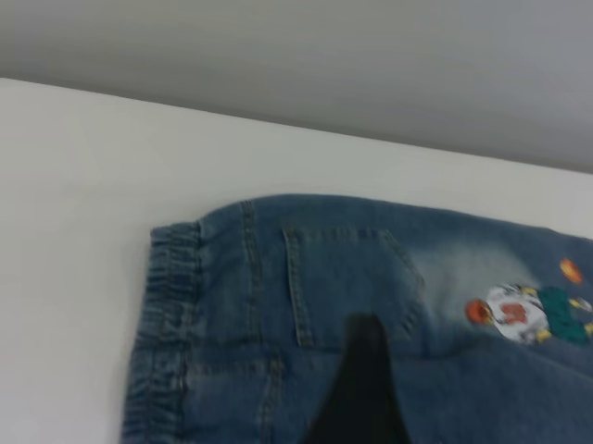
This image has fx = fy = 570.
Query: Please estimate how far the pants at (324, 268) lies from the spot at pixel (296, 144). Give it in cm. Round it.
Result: 16cm
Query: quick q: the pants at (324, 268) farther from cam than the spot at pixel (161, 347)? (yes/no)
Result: yes
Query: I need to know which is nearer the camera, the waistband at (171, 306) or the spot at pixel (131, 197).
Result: the waistband at (171, 306)
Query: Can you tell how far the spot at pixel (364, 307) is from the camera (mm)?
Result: 523mm
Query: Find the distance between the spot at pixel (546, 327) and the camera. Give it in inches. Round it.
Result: 22in
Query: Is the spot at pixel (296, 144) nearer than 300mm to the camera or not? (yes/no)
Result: no
